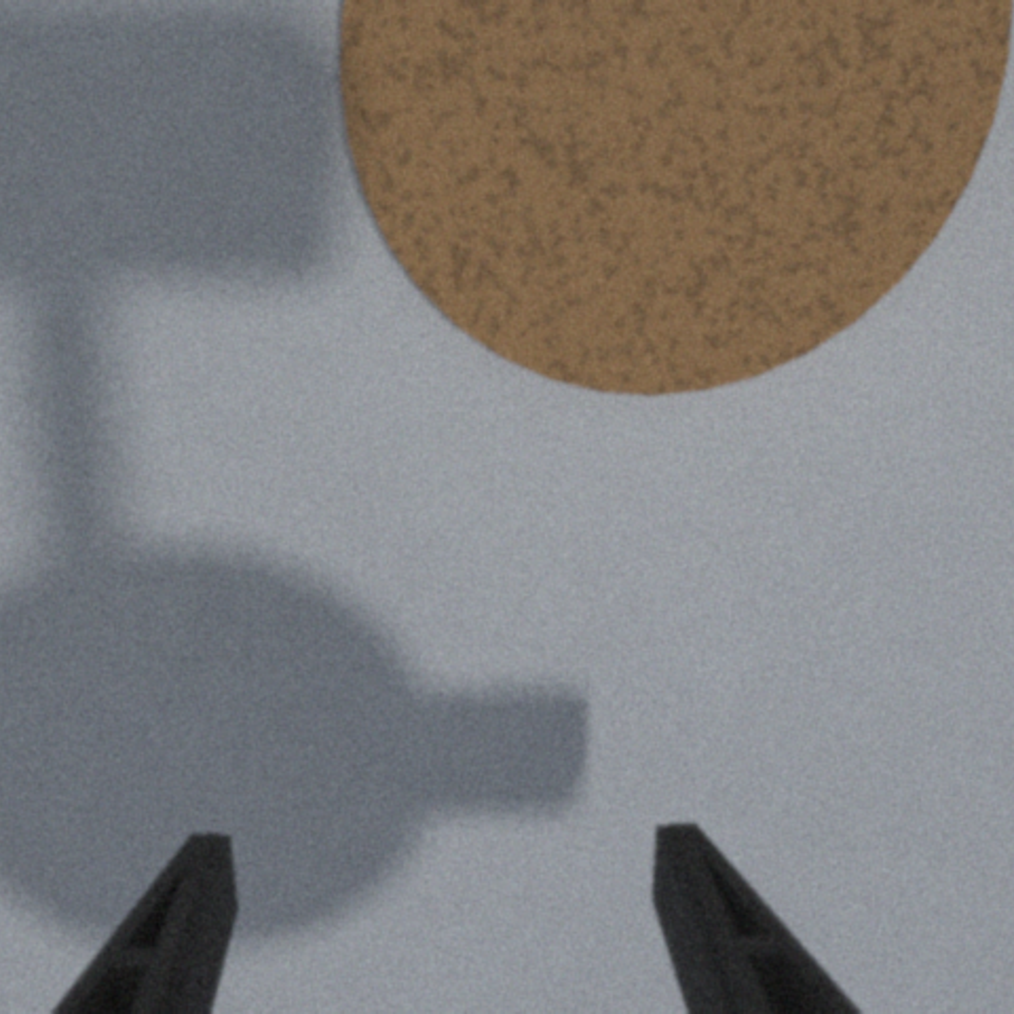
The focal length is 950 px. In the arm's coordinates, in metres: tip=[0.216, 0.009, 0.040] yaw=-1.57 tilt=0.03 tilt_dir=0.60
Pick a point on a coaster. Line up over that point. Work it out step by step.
Coaster: at (666, 167)
Where the gripper would land: (443, 732)
Gap right in the picture ≈ 0.035 m
Gap up in the picture ≈ 0.098 m
Picture right, in the arm's axes = (cos(yaw), sin(yaw)) = (cos(-1.57), sin(-1.57)) = (0.001, -1.000)
Picture up, in the arm's axes = (-sin(yaw), cos(yaw)) = (1.000, 0.001)
Move = gap right × picture right + gap up × picture up = 0.035 × (0.001, -1.000) + 0.098 × (1.000, 0.001) = (0.098, -0.035) m
Target = tip + move = (0.216, 0.009) + (0.098, -0.035) = (0.314, -0.026) m
Distance to move = √(0.098² + (-0.035)²) = 0.104 m
Lined up before the move (within 0.02 m)? 0.104 ≥ 0.02, so no
